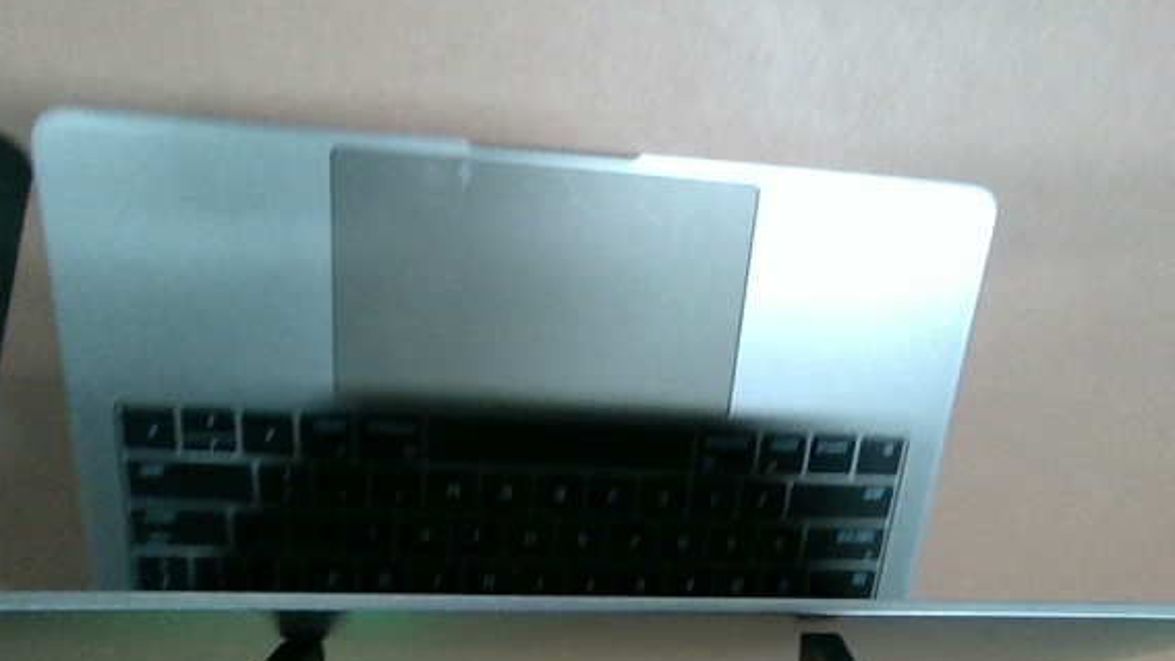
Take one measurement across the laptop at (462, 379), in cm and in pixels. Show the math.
Actual size ≈ 30.5 cm
Edge pixels: (60, 346), (948, 419)
Size in the image = √((948 - 60)² + (419 - 346)²) = 891 px
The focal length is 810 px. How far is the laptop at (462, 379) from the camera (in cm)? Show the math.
Depth = focal length · actual size / size in the image = 810 · 30.5 / 891 = 27.7 cm
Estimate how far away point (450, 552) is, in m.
0.290
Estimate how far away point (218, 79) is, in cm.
24.0
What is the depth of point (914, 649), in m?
0.170
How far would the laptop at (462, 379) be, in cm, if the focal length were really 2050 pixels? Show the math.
Depth = focal length · actual size / size in the image = 2050 · 30.5 / 891 = 70.2 cm
